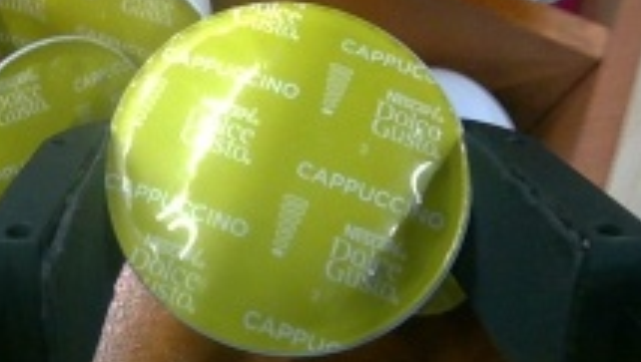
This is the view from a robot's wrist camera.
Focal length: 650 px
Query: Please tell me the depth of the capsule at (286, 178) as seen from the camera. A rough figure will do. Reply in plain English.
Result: Around 8 cm.
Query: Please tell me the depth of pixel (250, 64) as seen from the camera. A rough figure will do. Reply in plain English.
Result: Around 8 cm.
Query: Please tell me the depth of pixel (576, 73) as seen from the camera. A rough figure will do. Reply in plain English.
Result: Around 13 cm.
